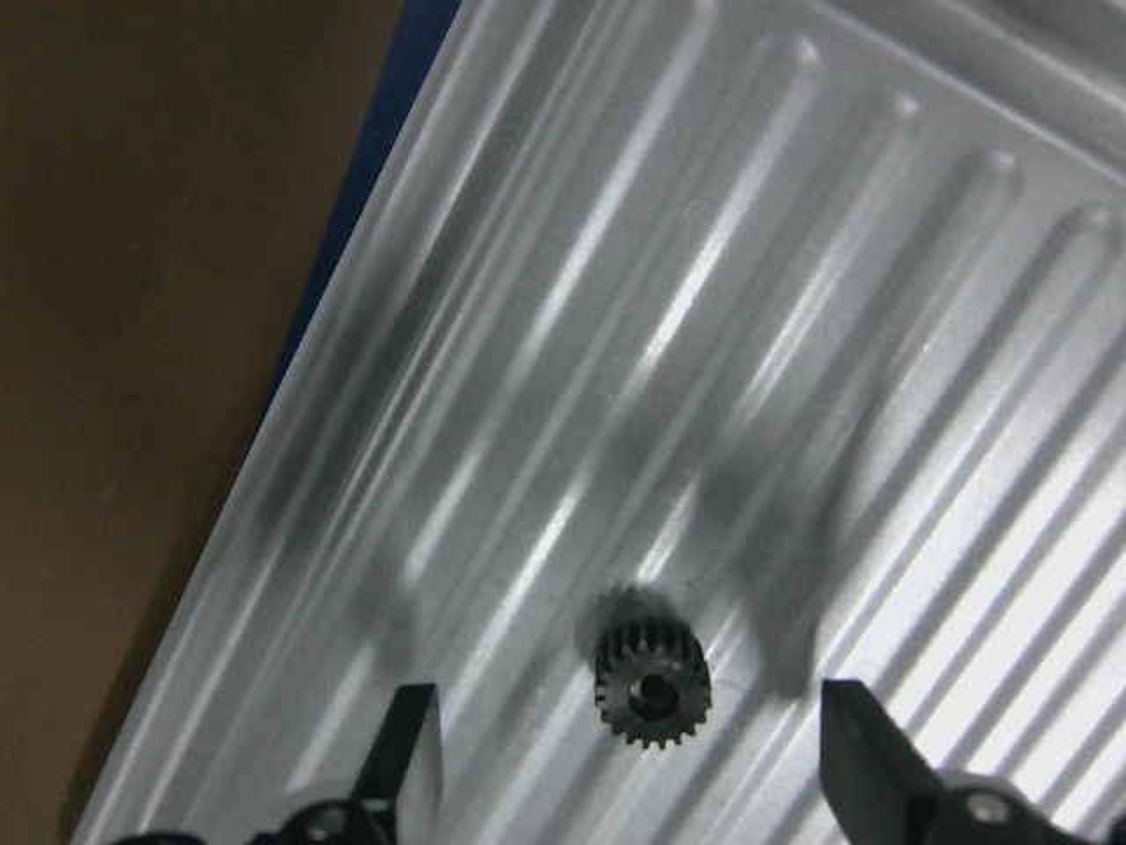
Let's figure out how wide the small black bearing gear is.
about 2 centimeters
